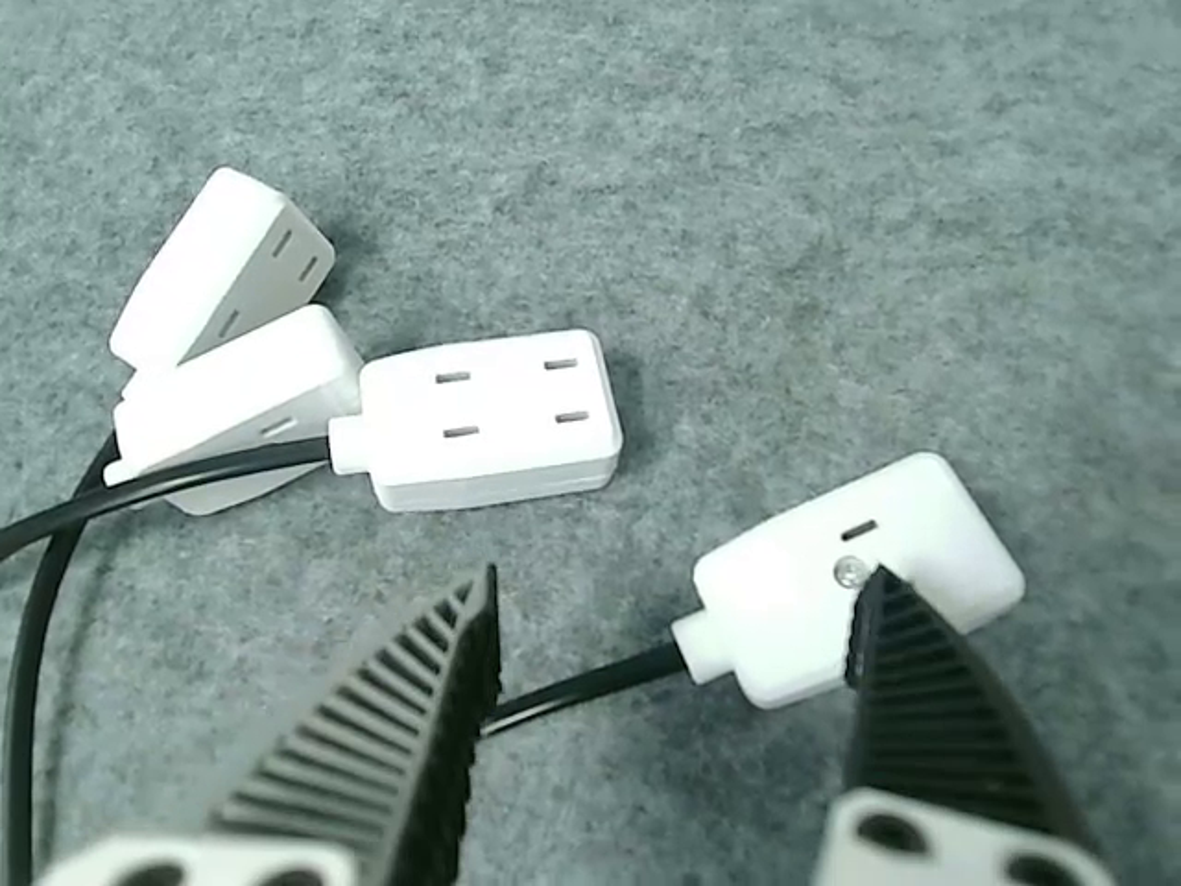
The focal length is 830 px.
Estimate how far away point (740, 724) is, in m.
0.159
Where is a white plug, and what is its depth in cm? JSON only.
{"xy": [502, 419], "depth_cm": 16.8}
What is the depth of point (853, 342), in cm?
18.8
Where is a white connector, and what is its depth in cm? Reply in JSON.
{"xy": [244, 259], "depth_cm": 18.8}
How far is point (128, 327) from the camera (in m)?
0.186
